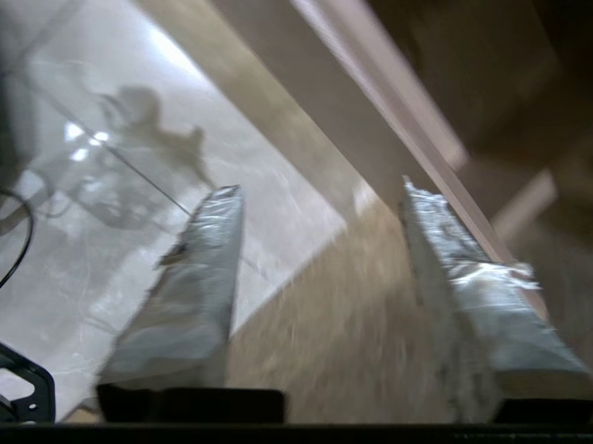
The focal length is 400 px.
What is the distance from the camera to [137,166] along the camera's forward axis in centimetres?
64.5

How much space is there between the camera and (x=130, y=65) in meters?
0.594

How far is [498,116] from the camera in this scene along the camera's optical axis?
0.510 m

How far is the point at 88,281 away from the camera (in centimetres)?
66.8

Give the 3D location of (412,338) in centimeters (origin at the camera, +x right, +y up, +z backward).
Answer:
(15.6, -15.8, -53.4)

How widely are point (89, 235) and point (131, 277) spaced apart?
0.327ft

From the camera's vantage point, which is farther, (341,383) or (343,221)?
(343,221)

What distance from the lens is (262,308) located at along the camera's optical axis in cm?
79.2

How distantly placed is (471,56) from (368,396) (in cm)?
45.3

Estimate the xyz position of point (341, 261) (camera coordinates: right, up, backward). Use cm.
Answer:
(8.5, -7.7, -76.0)

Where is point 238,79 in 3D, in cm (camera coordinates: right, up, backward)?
(-9.7, 23.3, -64.4)

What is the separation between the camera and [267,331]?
795 millimetres

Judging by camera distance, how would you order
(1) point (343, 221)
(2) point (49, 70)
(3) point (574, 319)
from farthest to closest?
(1) point (343, 221) > (2) point (49, 70) > (3) point (574, 319)

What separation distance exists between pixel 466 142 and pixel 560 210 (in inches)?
5.61

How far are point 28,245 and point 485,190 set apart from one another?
26.50 inches

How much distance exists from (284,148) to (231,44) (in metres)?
0.191

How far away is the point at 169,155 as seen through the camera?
65.4cm

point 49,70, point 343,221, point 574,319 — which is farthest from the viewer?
point 343,221

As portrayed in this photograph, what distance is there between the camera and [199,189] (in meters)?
0.691

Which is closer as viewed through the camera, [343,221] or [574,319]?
[574,319]

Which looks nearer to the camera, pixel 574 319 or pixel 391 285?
pixel 574 319

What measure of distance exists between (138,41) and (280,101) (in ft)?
0.781

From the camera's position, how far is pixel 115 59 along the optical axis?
58.6 centimetres
